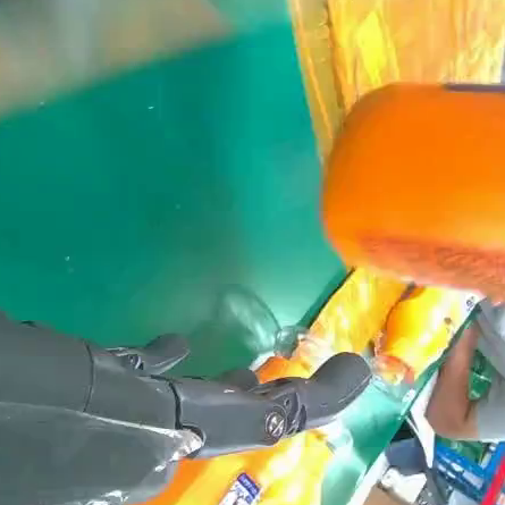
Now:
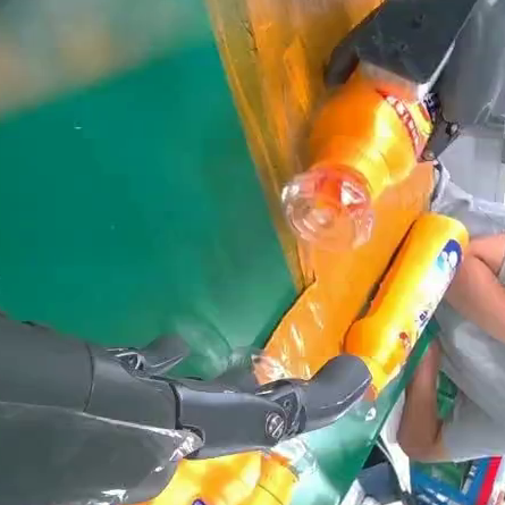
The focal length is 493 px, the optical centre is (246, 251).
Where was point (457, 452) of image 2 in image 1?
[488, 433]
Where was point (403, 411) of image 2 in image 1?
[434, 389]
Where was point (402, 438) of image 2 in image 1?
[430, 414]
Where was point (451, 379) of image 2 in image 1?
[489, 362]
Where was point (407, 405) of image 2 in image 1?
[439, 384]
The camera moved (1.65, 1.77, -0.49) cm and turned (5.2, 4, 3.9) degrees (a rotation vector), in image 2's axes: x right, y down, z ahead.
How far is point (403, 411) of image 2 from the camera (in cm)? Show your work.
In image 1: (434, 389)
Lens distortion: small
Corrected for the turn = (434, 389) rotated by (-5.2, -4, -3.9) degrees = (411, 422)
Parallax in y = 422 - 411 = 11 px
Pixels from centre = 422 - 251 = 171 px
Depth = (focal length × move down - pixels from centre × move ahead) / parallax = (493 × 1.77 - 171 × (-0.49)) / 11 = (872.61 - (-83.79)) / 11 = 956.4 / 11 = 86.9 cm
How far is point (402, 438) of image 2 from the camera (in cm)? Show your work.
In image 1: (430, 414)
Lens distortion: small
Corrected for the turn = (430, 414) rotated by (-5.2, -4, -3.9) degrees = (409, 449)
Parallax in y = 449 - 438 = 11 px
Pixels from centre = 449 - 251 = 198 px
Depth = (focal length × move down - pixels from centre × move ahead) / parallax = (493 × 1.77 - 198 × (-0.49)) / 11 = (872.61 - (-97.02)) / 11 = 969.63 / 11 = 88.1 cm
